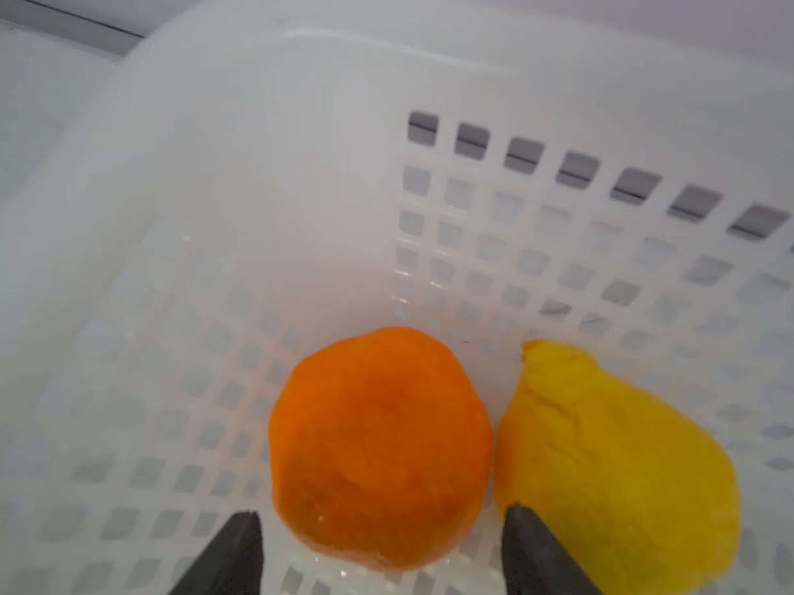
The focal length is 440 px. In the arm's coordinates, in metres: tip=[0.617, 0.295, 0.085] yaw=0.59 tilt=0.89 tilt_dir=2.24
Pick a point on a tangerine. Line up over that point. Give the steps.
Tangerine: at (382, 443)
Spot straight below the gripper: (376, 527)
Offset right in the picture: about 0.002 m
Offset up in the picture: about 0.018 m
Picture right, in the arm's axes = (cos(yaw), sin(yaw)) = (cos(0.59), sin(0.59)) = (0.831, 0.556)
Picture up, in the arm's axes = (-sin(yaw), cos(yaw)) = (-0.556, 0.831)
Move = offset right * picture right + offset up * picture up = 0.002 * (0.831, 0.556) + 0.018 * (-0.556, 0.831) = (-0.008, 0.016) m
Target = tip + move = (0.617, 0.295) + (-0.008, 0.016) = (0.609, 0.311) m
Distance to move = sqrt((-0.008)^2 + 0.016^2) = 0.018 m
Lined up already (within 0.02 m)? 0.018 < 0.02, so yes
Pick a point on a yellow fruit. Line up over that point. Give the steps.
Yellow fruit: at (625, 478)
Spot straight below the gripper: (376, 527)
Offset right in the picture: about 0.058 m
Offset up in the picture: about 0.009 m
Picture right, in the arm's axes = (cos(yaw), sin(yaw)) = (cos(0.59), sin(0.59)) = (0.831, 0.556)
Picture up, in the arm's axes = (-sin(yaw), cos(yaw)) = (-0.556, 0.831)
Move = offset right * picture right + offset up * picture up = 0.058 * (0.831, 0.556) + 0.009 * (-0.556, 0.831) = (0.043, 0.040) m
Target = tip + move = (0.617, 0.295) + (0.043, 0.040) = (0.660, 0.335) m
Distance to move = sqrt(0.043^2 + 0.040^2) = 0.059 m
Lined up already (within 0.02 m)? 0.059 >= 0.02, so no
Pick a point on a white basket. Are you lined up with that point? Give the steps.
White basket: at (231, 105)
Spot straight below the gripper: (376, 527)
Offset right in the picture: about -0.026 m
Offset up in the picture: about 0.076 m
Picture right, in the arm's axes = (cos(yaw), sin(yaw)) = (cos(0.59), sin(0.59)) = (0.831, 0.556)
Picture up, in the arm's axes = (-sin(yaw), cos(yaw)) = (-0.556, 0.831)
Move = offset right * picture right + offset up * picture up = -0.026 * (0.831, 0.556) + 0.076 * (-0.556, 0.831) = (-0.064, 0.049) m
Target = tip + move = (0.617, 0.295) + (-0.064, 0.049) = (0.553, 0.344) m
Distance to move = sqrt((-0.064)^2 + 0.049^2) = 0.081 m
Lined up (within 0.02 m)? 0.081 >= 0.02, so no
